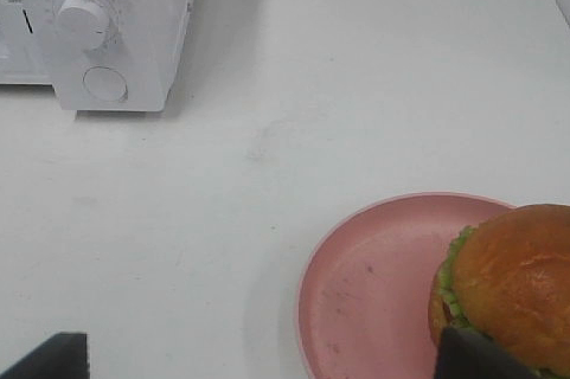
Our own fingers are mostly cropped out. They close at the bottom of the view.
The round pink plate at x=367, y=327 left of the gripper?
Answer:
No.
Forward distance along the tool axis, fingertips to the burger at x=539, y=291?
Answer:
16.3 centimetres.
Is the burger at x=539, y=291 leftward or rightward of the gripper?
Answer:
Right.
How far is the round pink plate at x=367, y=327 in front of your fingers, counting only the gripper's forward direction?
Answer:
23.5 centimetres.
